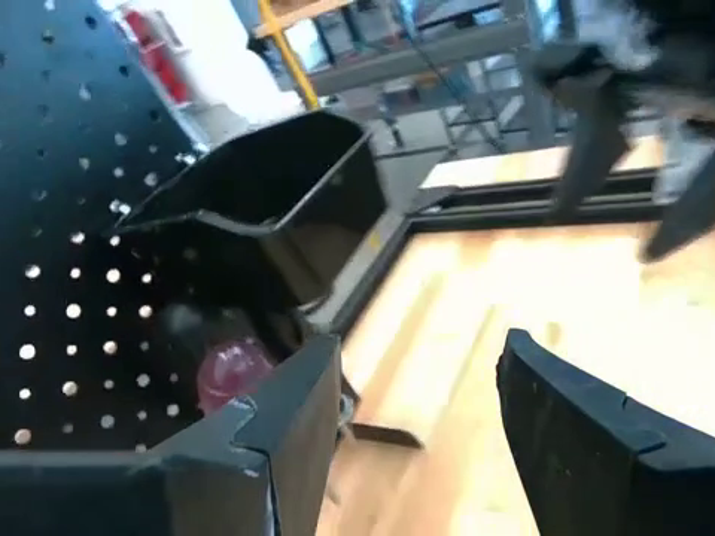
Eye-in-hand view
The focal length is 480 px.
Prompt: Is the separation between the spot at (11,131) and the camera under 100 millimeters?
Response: Nope.

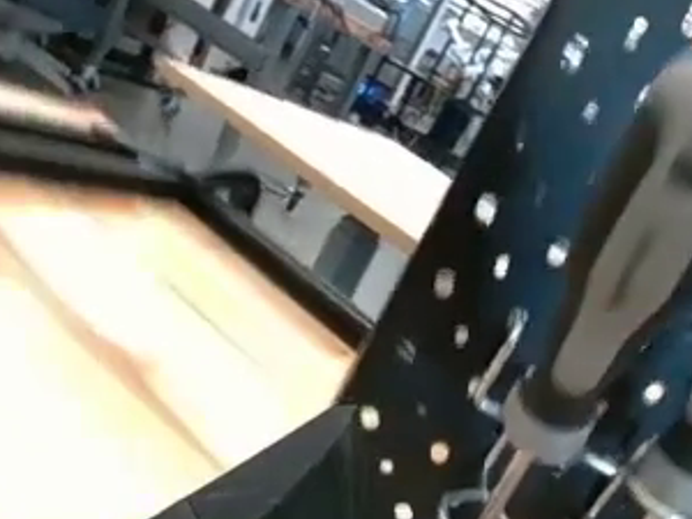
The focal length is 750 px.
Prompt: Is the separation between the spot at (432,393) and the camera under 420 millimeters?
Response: Yep.

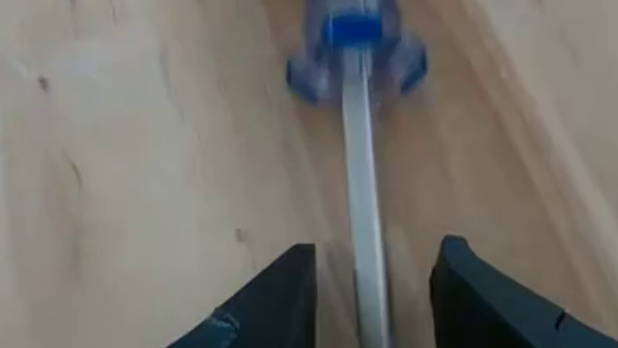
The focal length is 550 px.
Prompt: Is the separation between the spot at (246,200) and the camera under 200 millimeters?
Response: Yep.

